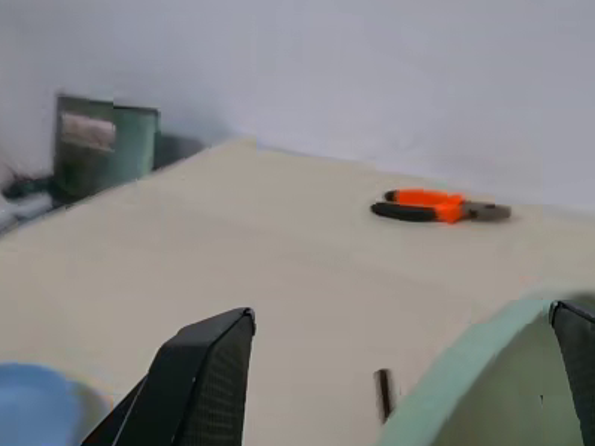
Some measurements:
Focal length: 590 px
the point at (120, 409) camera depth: 7.0 cm.
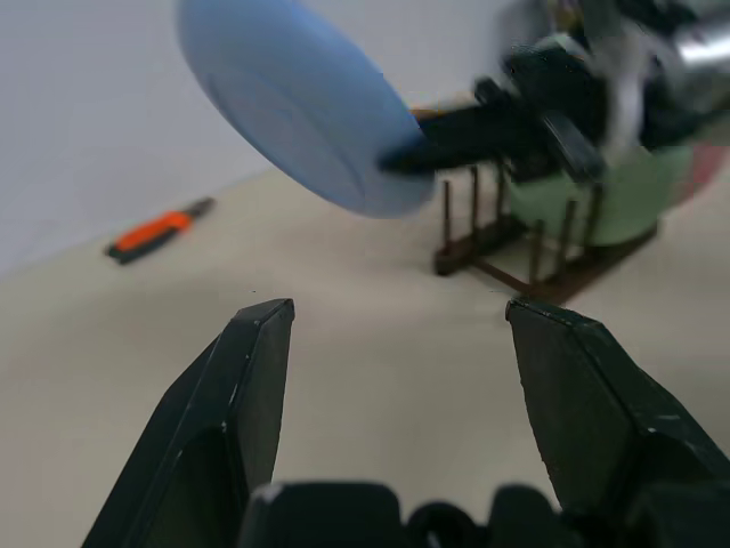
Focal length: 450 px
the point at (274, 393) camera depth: 8.1 cm.
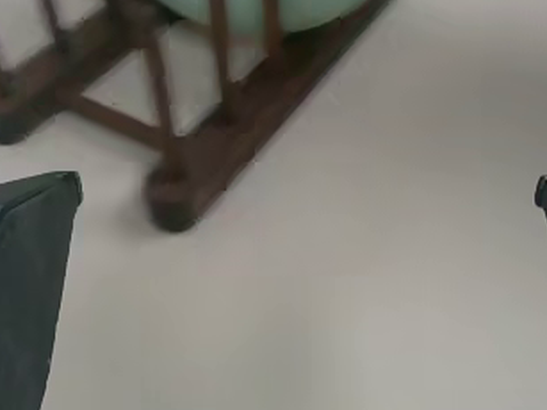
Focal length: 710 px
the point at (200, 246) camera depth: 27.3 cm.
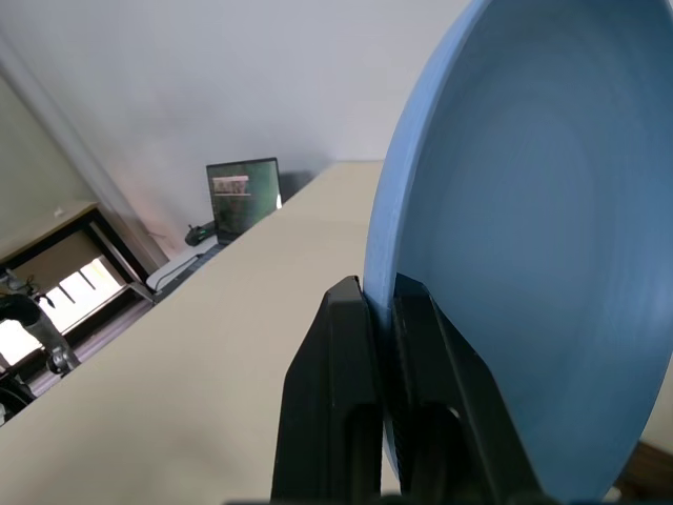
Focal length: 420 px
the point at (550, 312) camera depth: 16.5 cm.
